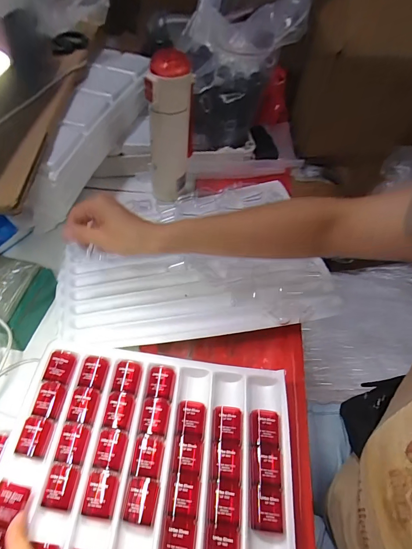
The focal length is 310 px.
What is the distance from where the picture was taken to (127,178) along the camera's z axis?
710mm

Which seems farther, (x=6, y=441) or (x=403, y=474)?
(x=6, y=441)

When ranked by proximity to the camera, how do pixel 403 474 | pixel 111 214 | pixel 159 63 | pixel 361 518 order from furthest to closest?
pixel 159 63 → pixel 111 214 → pixel 361 518 → pixel 403 474

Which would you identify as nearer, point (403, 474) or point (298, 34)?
point (403, 474)

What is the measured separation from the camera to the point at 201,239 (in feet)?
1.322

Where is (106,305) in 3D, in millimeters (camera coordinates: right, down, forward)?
(-144, 48, 437)

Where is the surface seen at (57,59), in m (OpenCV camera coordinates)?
(-0.280, -0.370, 0.663)

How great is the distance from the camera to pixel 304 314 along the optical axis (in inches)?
17.45

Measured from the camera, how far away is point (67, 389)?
32.4cm

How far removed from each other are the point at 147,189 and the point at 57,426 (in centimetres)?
51.6

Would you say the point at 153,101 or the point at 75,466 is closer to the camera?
the point at 75,466

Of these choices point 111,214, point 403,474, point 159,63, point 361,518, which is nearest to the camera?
point 403,474

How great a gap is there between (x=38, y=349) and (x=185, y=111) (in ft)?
1.433

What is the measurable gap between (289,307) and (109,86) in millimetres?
565

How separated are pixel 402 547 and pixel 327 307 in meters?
0.284

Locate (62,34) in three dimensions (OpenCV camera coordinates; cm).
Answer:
(-29.0, -44.3, 72.2)

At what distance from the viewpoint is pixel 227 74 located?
2.274 feet

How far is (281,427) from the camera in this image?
33.0 centimetres

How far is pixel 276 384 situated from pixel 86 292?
11.67 inches

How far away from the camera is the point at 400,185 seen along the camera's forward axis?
112.8 cm

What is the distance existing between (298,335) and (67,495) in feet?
1.133

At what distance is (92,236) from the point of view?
400mm

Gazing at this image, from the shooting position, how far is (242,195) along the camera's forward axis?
0.628 m
